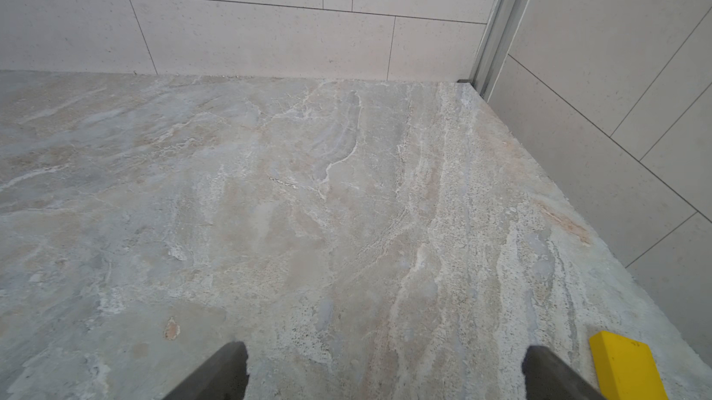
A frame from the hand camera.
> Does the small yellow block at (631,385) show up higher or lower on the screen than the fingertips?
lower
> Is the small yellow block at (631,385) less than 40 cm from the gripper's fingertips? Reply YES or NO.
YES
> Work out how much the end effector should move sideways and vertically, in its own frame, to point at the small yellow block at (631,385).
right: 14.4 cm / down: 8.2 cm
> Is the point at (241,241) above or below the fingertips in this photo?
above
